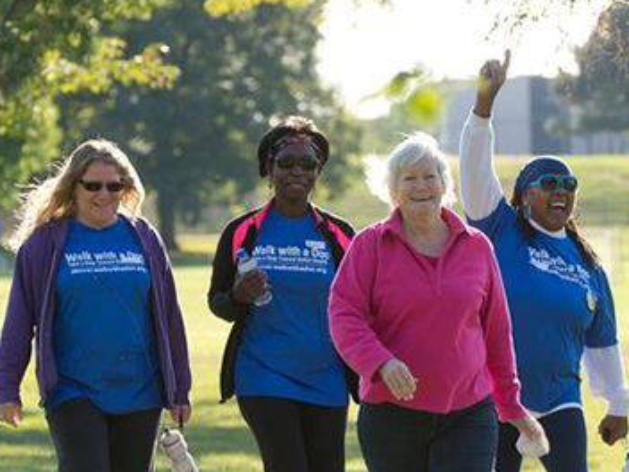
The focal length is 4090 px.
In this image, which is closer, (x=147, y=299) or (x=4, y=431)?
(x=147, y=299)

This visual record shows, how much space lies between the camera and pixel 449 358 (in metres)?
13.3

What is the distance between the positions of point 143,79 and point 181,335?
1842 inches

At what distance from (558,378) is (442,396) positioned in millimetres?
2542

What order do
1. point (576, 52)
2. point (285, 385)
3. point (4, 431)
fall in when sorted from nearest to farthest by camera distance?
point (285, 385)
point (576, 52)
point (4, 431)

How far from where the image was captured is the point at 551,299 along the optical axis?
1567 centimetres

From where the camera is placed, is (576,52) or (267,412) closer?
(267,412)

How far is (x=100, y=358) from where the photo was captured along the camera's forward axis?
15764 mm

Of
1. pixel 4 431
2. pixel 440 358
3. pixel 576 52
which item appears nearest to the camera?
pixel 440 358

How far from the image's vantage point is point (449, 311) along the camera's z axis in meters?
13.3

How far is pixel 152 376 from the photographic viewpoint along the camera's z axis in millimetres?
16017

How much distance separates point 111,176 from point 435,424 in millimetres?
2962

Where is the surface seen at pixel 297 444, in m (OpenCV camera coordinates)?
(-0.07, 0.81, 15.83)

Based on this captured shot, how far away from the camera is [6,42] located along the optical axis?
44.6 meters

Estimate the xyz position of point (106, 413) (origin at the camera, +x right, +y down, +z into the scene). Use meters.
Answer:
(-0.81, 0.69, 15.91)

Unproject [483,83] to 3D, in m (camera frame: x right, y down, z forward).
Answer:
(0.57, -0.52, 13.90)

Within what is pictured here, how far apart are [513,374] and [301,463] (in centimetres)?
230

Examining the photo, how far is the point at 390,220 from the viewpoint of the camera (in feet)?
44.0

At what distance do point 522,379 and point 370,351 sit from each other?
9.50 ft

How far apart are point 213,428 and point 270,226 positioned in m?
30.4

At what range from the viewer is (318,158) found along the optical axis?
636 inches

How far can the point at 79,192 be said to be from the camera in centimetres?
1600

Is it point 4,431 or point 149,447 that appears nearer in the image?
point 149,447
